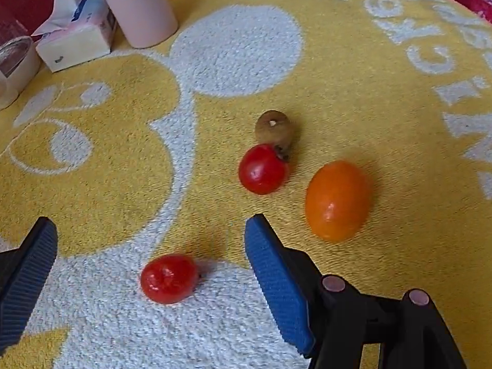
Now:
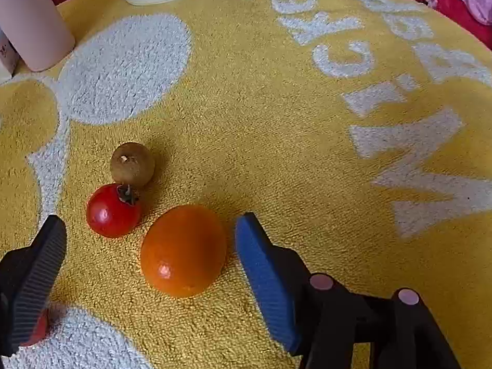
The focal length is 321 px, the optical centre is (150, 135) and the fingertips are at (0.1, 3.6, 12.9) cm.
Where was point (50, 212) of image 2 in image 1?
[185, 174]
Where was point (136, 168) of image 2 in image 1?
[283, 132]
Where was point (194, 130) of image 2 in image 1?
[320, 107]
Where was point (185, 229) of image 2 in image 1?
[344, 179]
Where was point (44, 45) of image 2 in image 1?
[150, 23]
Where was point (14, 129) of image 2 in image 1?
[129, 97]
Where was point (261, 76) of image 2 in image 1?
[368, 67]
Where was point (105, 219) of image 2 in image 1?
[258, 177]
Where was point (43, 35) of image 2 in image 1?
[150, 14]
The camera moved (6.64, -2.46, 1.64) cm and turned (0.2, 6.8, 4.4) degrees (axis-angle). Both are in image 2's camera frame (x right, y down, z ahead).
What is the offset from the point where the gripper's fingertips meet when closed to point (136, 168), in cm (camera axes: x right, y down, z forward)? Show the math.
Same point in image 1: (283, 132)
Lens distortion: too large to triangulate
Depth by eye ≈ 17.5 cm
Right of the camera = (x − centre x) × depth / focal length = (136 − 150) × 17.5 / 321 = -0.8 cm
Down from the camera = (y − centre y) × depth / focal length = (168 − 135) × 17.5 / 321 = 1.8 cm
Offset = (right, down, depth) − fingertips = (-0.8, 1.8, 17.5) − (0.1, 3.6, 12.9) = (-0.9, -1.8, 4.6) cm
Between the fingers? no
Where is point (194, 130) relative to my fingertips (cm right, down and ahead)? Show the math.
Same point in image 1: (320, 107)
Lens distortion: too large to triangulate
Depth by eye ≈ 20.1 cm
Right of the camera = (x − centre x) × depth / focal length = (194 − 150) × 20.1 / 321 = 2.8 cm
Down from the camera = (y − centre y) × depth / focal length = (130 − 135) × 20.1 / 321 = -0.3 cm
Offset = (right, down, depth) − fingertips = (2.8, -0.3, 20.1) − (0.1, 3.6, 12.9) = (2.7, -3.9, 7.2) cm
Between the fingers? no
